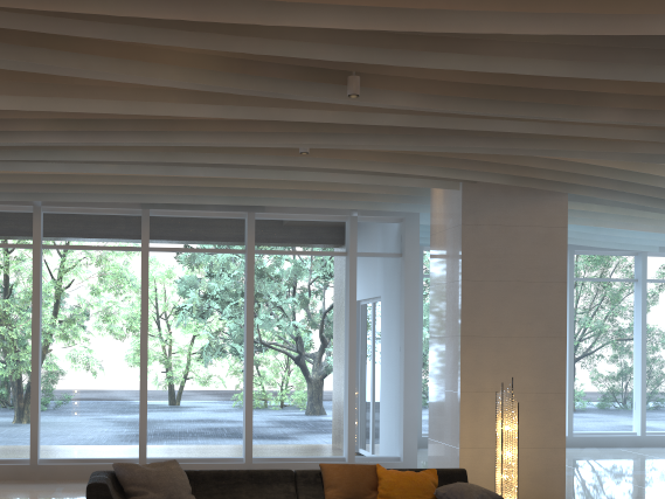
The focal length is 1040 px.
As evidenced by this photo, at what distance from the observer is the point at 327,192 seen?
13075 mm

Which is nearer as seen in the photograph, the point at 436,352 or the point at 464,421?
the point at 464,421

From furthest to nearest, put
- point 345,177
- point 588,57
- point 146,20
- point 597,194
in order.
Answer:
point 597,194 → point 345,177 → point 588,57 → point 146,20

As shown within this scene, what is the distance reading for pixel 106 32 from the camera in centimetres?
604

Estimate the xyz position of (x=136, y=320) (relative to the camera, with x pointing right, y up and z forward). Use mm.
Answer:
(-2585, -937, 13529)

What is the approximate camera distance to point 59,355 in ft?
43.6

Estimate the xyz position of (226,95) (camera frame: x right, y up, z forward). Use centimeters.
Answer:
(-82, 117, 803)

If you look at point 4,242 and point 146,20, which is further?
point 4,242

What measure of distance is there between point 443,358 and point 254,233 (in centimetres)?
317

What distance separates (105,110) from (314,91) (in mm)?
1685

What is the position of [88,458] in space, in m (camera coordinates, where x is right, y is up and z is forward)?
(-3.18, -2.72, 13.21)

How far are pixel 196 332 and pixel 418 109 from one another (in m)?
6.69

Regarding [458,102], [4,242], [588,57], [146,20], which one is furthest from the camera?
[4,242]

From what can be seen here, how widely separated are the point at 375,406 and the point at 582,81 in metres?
7.11

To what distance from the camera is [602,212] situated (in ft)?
48.5

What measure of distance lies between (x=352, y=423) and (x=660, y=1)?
8799mm

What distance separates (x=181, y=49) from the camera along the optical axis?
22.5ft

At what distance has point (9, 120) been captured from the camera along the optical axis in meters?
9.00

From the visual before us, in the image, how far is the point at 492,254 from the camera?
1172 centimetres

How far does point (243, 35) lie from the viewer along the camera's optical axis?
247 inches

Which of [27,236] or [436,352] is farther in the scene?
[27,236]

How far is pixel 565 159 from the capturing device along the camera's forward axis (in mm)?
11217

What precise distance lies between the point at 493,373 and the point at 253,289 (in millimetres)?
3607
